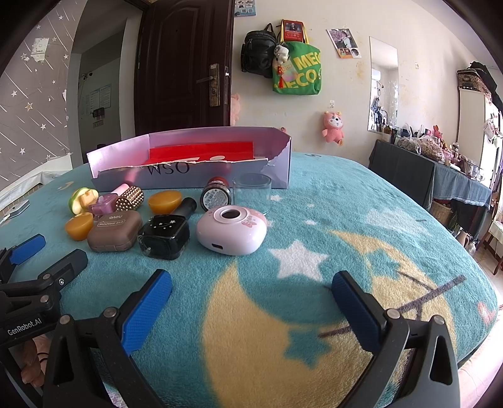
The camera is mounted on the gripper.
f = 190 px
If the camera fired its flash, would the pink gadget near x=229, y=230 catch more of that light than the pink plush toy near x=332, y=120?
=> Yes.
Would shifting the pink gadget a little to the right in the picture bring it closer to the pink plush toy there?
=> Yes.
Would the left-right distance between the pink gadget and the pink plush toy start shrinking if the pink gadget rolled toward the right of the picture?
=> Yes.
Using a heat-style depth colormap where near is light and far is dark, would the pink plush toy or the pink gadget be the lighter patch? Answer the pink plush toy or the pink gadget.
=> The pink gadget.
